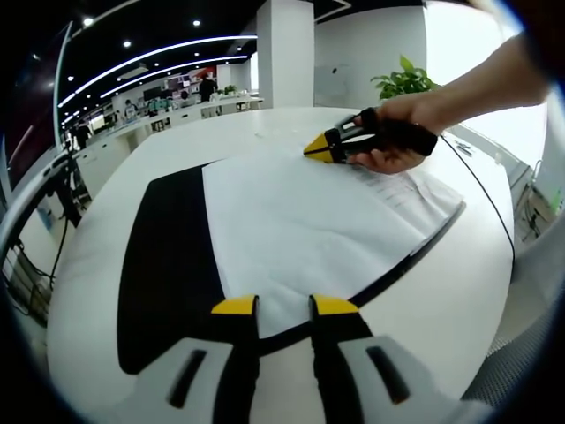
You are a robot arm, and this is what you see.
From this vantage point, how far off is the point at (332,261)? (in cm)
About 14.3 centimetres.
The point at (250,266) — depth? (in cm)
About 14.5 centimetres.
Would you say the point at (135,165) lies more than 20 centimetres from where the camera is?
Yes.
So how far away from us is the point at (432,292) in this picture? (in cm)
About 11.3 centimetres.
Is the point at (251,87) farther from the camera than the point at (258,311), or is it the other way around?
The point at (251,87).
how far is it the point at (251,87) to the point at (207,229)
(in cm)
About 717.6 centimetres.
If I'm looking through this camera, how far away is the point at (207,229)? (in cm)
About 18.3 centimetres.
